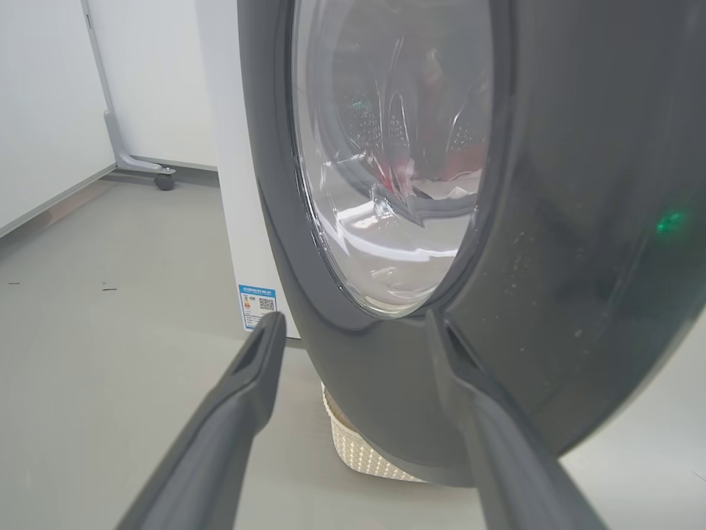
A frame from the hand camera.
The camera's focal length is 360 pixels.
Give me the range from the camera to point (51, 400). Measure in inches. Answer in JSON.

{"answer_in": 18.0}

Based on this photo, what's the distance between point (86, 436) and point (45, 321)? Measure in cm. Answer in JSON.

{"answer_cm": 23.6}

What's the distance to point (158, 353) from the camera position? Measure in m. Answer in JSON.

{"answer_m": 0.550}

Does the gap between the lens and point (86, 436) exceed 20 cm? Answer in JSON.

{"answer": true}

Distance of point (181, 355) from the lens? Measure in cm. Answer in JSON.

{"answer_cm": 55.6}

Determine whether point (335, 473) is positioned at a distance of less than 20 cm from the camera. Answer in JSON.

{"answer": false}

